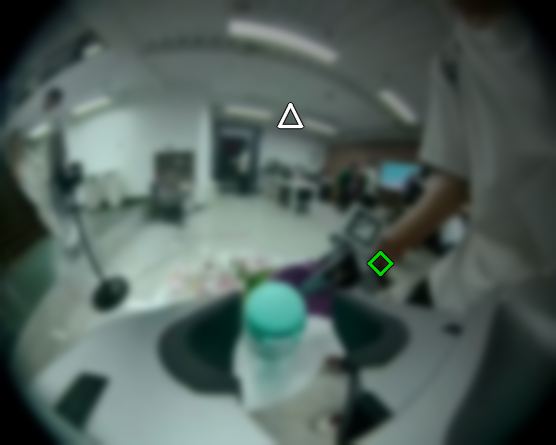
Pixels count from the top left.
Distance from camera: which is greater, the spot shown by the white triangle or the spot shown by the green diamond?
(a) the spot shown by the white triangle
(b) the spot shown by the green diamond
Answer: (a) the spot shown by the white triangle
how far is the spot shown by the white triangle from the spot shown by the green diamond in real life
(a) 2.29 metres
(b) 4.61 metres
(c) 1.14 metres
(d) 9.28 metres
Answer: (b) 4.61 metres
